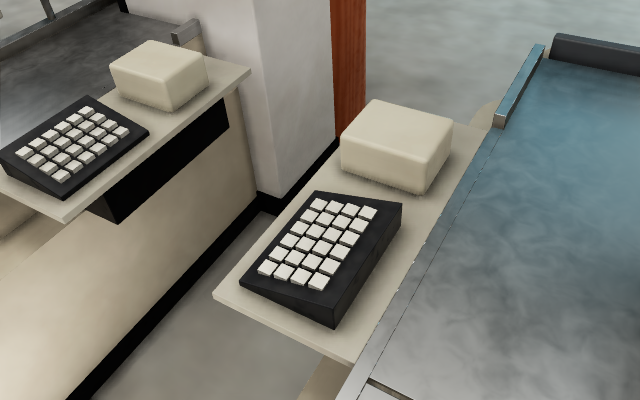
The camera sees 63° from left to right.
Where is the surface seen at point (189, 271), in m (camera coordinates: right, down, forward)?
(-0.520, 0.285, 2.074)

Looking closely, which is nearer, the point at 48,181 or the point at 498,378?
the point at 498,378

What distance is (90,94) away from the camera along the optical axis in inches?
63.38

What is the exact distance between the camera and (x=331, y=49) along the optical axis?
2.26m

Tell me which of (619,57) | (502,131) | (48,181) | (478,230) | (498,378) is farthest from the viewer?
(619,57)

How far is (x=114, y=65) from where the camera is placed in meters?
1.51

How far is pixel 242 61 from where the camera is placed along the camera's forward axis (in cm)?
188.0

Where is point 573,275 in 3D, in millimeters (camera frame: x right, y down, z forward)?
(497, 148, 1020)

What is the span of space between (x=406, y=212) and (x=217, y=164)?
1.05 metres

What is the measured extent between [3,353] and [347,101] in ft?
6.02

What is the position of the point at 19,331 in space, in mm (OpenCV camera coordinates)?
(-844, 369, 1461)

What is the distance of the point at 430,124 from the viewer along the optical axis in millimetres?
1214

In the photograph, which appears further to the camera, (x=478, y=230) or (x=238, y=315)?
(x=238, y=315)

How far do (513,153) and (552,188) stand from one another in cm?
14.3

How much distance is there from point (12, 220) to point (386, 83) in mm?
2248

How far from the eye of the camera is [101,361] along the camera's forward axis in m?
1.80

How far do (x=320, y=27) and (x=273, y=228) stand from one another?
123.4cm

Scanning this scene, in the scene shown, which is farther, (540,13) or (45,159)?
(540,13)

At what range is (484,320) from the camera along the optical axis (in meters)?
0.96

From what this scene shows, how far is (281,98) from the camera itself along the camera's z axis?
2.03m

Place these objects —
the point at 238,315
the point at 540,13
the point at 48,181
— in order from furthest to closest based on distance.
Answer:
the point at 540,13 > the point at 238,315 > the point at 48,181

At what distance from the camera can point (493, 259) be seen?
1059mm

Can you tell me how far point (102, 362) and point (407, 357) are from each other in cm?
129.9
